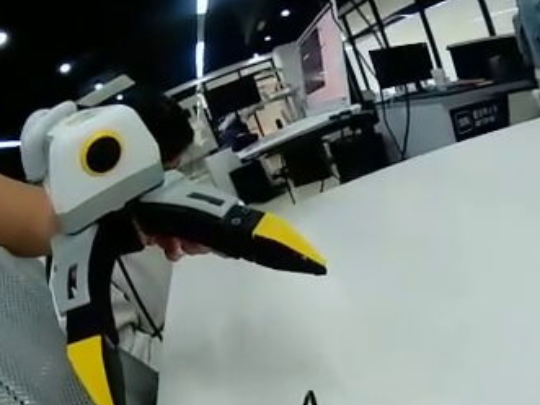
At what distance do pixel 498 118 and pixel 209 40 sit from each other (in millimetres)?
3792

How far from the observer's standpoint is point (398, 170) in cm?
57.1

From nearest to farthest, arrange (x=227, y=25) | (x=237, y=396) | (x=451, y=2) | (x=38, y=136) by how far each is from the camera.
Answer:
(x=38, y=136), (x=237, y=396), (x=451, y=2), (x=227, y=25)

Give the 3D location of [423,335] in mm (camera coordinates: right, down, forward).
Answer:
(97, 81, 191)

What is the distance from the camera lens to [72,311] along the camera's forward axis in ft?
0.51

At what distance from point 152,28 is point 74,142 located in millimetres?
4269

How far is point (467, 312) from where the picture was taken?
0.632ft

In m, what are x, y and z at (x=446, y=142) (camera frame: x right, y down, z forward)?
(1.062, -0.416, 1.929)

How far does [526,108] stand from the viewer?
1.74 m

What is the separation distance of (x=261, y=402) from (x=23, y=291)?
205 millimetres

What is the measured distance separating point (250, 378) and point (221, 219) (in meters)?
0.11

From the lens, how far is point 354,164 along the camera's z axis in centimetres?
247.4

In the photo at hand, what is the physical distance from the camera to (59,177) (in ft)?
0.57

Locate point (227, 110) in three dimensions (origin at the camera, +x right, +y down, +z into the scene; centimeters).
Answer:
(-43.6, -95.1, 343.5)

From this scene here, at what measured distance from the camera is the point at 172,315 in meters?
0.37

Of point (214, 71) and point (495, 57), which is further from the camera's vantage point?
point (214, 71)

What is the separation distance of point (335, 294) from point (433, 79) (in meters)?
2.57

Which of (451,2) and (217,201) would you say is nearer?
(217,201)

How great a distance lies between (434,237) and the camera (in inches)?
11.99

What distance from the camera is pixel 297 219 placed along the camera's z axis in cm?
51.1

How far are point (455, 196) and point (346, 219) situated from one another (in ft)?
0.47

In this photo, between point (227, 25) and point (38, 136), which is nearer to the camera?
point (38, 136)

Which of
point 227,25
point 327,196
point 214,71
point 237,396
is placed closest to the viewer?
point 237,396
